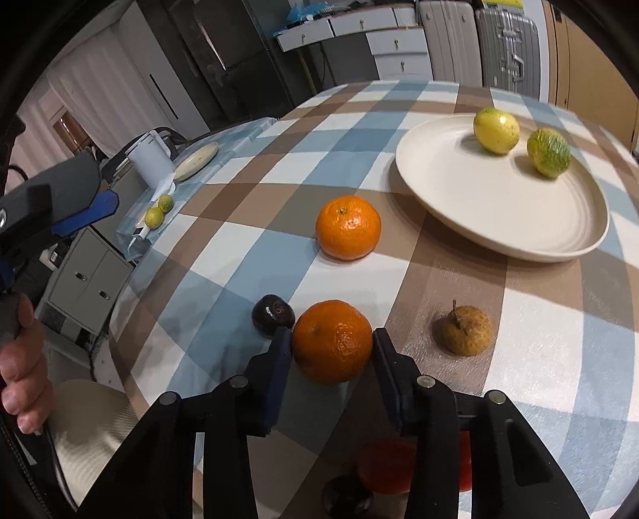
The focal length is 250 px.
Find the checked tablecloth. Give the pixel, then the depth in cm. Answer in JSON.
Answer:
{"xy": [247, 256], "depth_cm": 21.0}

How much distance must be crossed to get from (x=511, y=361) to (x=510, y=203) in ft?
0.425

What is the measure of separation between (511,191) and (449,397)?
19.3cm

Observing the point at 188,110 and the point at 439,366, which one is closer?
the point at 439,366

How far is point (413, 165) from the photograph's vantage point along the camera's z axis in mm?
193

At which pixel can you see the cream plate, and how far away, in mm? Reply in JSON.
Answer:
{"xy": [507, 235], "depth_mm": 144}

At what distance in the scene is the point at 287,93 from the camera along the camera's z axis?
164.8 centimetres

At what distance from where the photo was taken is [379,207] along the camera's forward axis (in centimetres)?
19.6

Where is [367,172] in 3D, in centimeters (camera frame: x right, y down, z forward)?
(3.6, -10.4, 22.9)

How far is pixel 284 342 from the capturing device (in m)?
0.104

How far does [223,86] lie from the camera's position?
5.997ft

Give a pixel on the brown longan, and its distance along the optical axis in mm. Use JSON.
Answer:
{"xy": [466, 330], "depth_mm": 105}

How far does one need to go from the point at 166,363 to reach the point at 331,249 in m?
0.174

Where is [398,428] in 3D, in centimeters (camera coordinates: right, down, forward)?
(2.1, 4.8, 6.4)

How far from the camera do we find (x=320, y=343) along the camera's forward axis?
105mm

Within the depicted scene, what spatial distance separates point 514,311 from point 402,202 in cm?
12.3

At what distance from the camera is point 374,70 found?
5.197 ft

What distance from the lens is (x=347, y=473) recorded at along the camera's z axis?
9.3 centimetres

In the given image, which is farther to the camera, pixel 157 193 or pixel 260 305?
pixel 157 193

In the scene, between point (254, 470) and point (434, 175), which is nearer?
point (254, 470)
